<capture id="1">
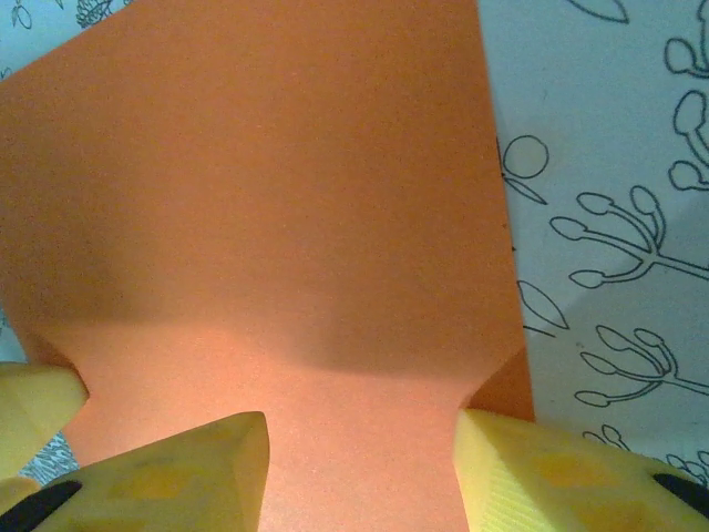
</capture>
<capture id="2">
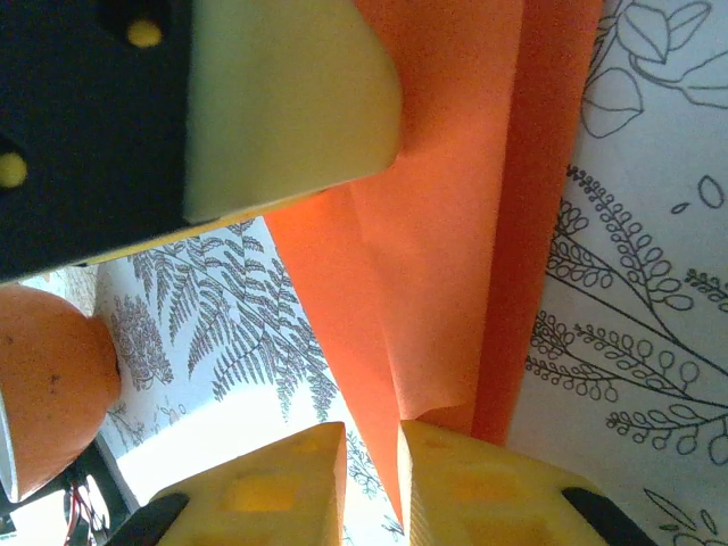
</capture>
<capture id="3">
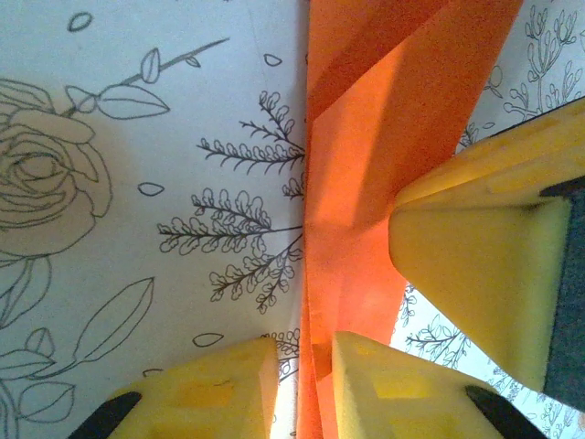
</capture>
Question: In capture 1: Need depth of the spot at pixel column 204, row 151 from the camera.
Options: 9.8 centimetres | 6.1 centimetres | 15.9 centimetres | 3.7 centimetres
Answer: 9.8 centimetres

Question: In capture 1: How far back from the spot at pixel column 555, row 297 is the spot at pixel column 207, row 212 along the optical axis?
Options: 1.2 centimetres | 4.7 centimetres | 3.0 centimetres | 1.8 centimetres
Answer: 3.0 centimetres

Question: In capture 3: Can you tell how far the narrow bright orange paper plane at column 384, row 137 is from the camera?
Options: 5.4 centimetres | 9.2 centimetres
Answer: 9.2 centimetres

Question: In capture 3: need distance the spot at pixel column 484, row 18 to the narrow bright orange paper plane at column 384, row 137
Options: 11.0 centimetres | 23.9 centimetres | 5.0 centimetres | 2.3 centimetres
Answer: 5.0 centimetres

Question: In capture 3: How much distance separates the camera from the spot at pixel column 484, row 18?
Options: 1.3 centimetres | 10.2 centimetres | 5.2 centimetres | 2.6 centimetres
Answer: 10.2 centimetres

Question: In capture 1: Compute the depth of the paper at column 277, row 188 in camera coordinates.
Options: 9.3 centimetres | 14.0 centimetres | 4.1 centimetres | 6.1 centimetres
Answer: 9.3 centimetres

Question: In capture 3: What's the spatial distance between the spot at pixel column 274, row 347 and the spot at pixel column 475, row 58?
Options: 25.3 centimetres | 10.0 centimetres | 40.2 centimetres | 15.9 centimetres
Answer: 10.0 centimetres

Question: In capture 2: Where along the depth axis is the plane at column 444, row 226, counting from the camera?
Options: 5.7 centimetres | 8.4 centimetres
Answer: 8.4 centimetres

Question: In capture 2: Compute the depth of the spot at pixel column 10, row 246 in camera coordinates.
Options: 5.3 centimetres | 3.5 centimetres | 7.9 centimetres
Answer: 3.5 centimetres

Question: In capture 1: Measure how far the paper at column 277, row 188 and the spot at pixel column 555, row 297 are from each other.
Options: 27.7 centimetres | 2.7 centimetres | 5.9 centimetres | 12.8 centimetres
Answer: 5.9 centimetres

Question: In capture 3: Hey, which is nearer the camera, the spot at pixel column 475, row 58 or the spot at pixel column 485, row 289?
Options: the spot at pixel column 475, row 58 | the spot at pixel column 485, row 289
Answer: the spot at pixel column 485, row 289

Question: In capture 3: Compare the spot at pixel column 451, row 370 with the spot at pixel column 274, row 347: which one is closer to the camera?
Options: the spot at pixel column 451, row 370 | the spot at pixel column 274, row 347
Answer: the spot at pixel column 451, row 370

